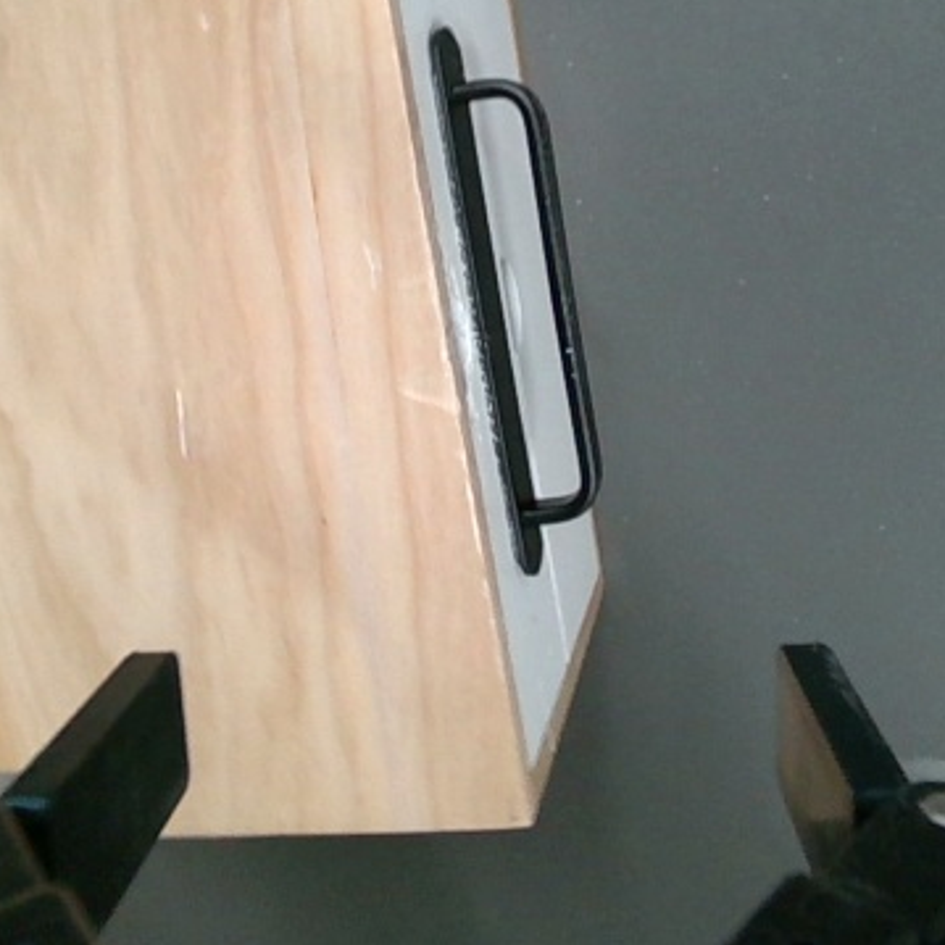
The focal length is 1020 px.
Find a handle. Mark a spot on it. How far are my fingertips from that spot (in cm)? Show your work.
Where the fingertips would meet: at (483, 715), depth ≈ 16.4 cm
Handle: at (461, 96), depth ≈ 36.0 cm
Forward = object depth − fingertip depth = 36.0 − 16.4 = 19.6 cm
Right of the fingertips ≈ -2.0 cm
Down from the fingertips ≈ -14.5 cm
Straight-line distance = √(forward² + right² + down²) = √(19.6² + (-2.0)² + (-14.5)²) = 24.5 cm
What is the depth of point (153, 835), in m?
0.140
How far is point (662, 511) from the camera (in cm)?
54.8
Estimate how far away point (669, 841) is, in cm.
58.2
